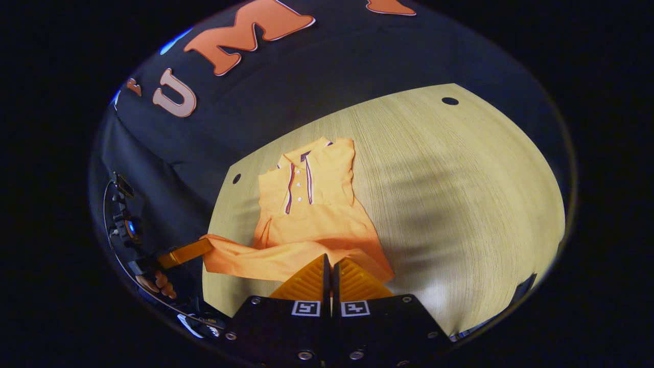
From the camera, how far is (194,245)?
17.8cm

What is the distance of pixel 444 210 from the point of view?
7.86 inches

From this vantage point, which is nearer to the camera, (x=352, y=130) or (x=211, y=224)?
(x=352, y=130)

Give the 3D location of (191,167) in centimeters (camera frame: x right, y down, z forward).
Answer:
(-73.4, -12.5, 65.3)

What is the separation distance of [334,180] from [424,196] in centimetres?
16.7

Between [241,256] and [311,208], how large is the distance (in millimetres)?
163

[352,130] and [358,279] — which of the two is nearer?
[358,279]

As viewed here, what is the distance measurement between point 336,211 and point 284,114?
0.448 m

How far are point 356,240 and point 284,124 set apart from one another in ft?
1.730

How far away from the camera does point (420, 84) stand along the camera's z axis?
385 millimetres

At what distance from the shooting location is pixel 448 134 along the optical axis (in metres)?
0.263

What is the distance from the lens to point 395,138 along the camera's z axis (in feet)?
1.082

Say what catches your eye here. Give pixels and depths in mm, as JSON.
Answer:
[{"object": "orange polo shirt", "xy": [306, 205], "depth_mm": 319}, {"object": "wooden table", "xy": [460, 178], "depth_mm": 208}]

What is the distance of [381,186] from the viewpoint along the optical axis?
0.278 meters

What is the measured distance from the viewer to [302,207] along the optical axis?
32.1 centimetres

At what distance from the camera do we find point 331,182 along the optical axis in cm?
31.8

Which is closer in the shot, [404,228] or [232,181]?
[404,228]

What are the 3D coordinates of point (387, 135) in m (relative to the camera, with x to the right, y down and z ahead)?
(0.138, -0.138, 0.345)
